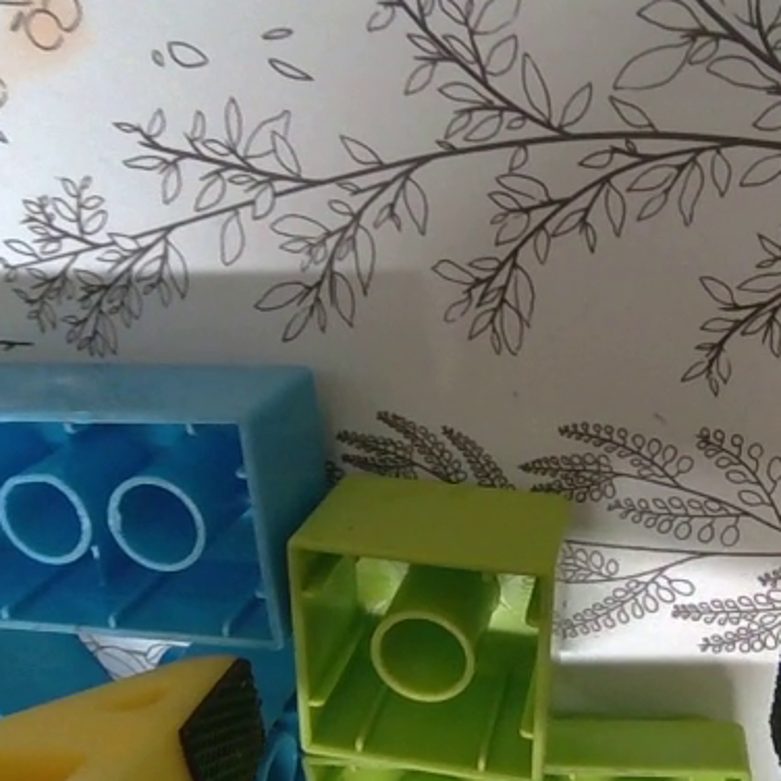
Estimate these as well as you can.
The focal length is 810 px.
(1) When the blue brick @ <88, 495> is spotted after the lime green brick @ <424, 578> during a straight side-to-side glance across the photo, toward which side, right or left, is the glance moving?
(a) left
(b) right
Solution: a
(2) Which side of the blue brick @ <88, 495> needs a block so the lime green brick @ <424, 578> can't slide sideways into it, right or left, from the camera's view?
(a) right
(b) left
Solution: a
